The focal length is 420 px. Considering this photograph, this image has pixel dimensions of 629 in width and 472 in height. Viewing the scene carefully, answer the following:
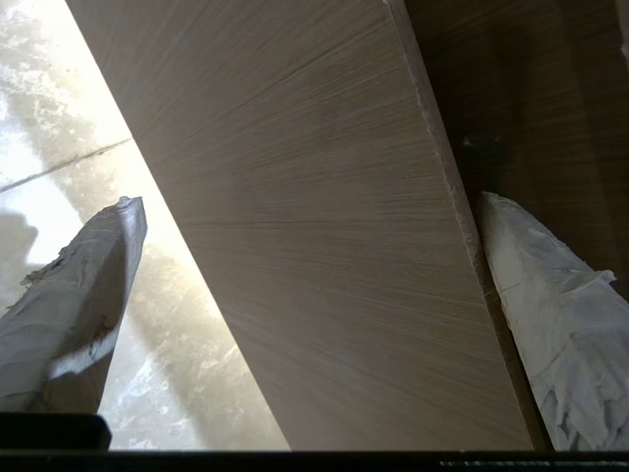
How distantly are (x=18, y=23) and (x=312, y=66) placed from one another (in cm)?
41.9

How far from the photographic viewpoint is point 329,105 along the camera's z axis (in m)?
0.128

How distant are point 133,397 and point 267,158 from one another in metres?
0.433

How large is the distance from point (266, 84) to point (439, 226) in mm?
74

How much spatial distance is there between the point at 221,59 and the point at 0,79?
361 mm

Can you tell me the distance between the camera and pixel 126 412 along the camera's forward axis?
477 millimetres

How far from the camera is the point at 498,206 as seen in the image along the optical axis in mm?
114

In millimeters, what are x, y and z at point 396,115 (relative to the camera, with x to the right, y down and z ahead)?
(21, -32, 114)

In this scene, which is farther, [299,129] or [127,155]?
[127,155]

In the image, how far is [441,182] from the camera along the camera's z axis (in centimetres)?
11.4

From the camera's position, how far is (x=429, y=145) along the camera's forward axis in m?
0.112

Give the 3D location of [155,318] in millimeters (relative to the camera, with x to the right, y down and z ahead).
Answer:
(-187, 98, 480)

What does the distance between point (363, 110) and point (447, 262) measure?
49mm

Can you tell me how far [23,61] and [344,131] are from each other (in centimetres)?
42.0

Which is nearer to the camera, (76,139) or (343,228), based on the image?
(343,228)

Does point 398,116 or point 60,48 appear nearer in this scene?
point 398,116

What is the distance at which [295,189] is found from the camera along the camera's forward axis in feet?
0.527

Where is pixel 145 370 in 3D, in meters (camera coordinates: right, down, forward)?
(-0.201, 0.159, 0.482)

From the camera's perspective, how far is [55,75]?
0.408m

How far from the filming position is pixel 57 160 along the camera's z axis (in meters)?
0.416

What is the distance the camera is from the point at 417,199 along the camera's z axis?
122mm

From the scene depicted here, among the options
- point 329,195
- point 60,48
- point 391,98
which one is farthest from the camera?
point 60,48

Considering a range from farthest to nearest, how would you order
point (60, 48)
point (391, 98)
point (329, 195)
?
point (60, 48), point (329, 195), point (391, 98)
